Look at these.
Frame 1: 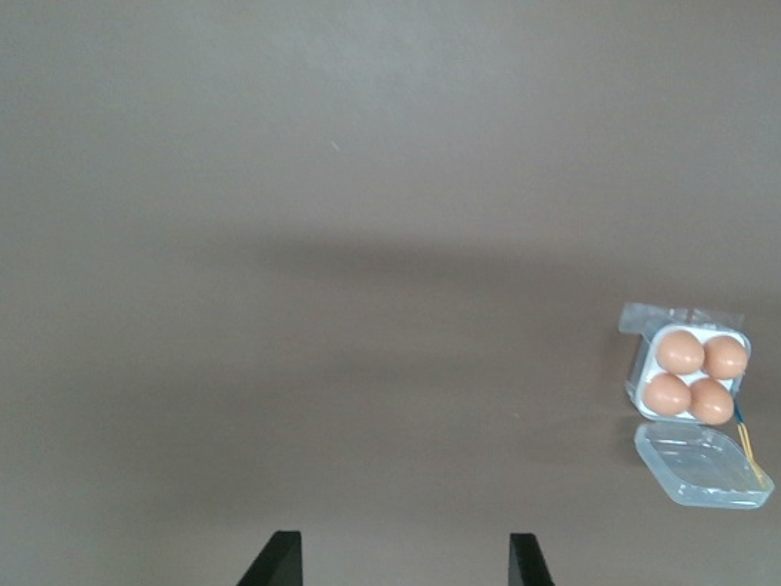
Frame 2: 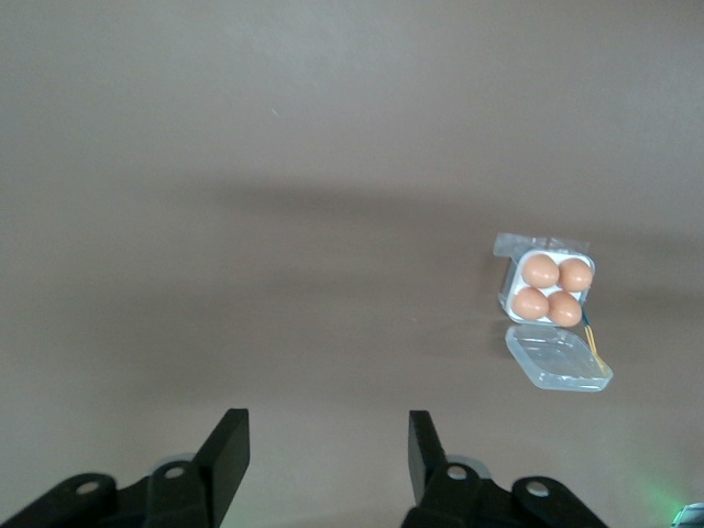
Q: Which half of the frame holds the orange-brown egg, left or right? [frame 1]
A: right
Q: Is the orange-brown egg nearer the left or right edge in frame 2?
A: right
